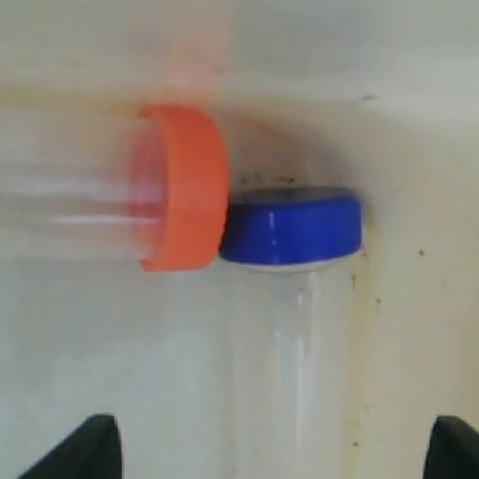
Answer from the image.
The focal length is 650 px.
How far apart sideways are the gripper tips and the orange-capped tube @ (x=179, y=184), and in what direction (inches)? left: 0.8 in
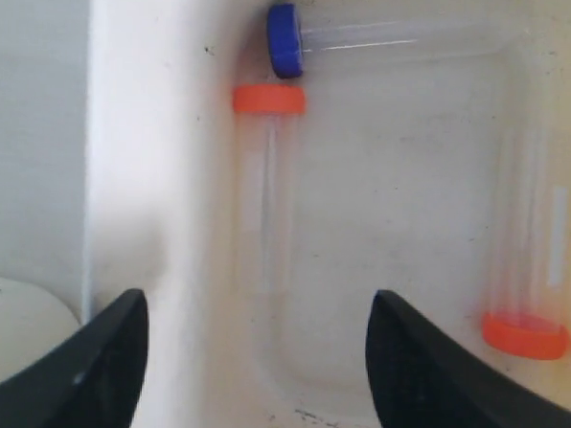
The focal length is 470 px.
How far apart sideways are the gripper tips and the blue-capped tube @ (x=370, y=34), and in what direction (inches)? right: 2.2 in
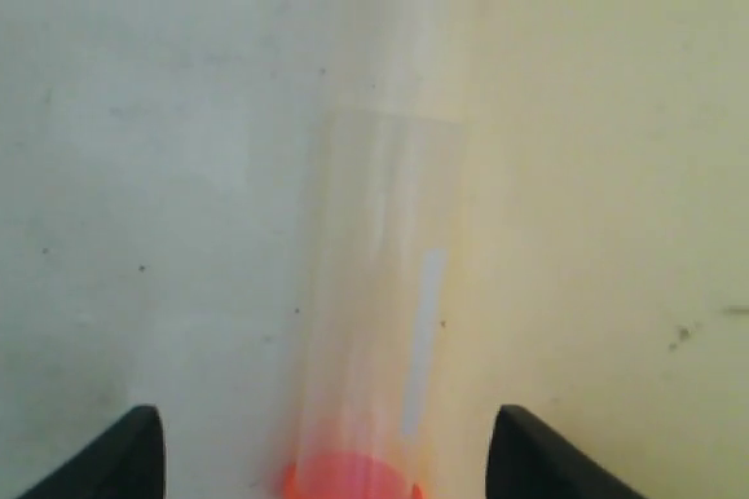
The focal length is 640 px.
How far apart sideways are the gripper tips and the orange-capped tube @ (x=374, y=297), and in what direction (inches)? right: 0.5 in
